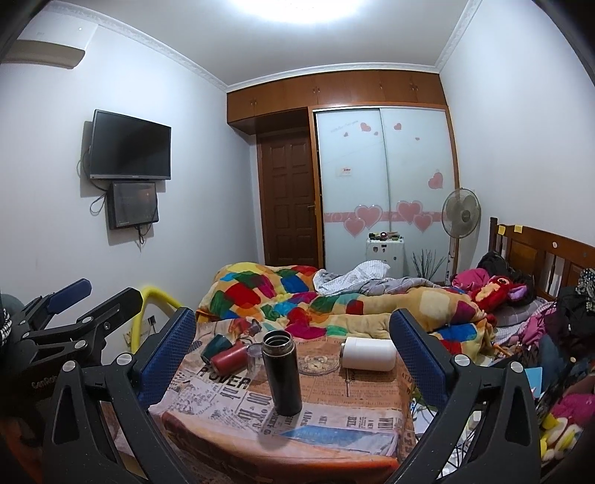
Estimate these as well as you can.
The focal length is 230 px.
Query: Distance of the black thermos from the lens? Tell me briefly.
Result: 37.2 cm.
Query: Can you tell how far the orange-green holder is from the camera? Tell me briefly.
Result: I can't tell, because I don't see any orange-green holder.
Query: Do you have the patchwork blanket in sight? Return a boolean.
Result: true
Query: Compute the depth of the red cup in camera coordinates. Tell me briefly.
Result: Estimated at 55.1 cm.
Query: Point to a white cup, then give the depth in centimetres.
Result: (x=367, y=353), 49.1 cm
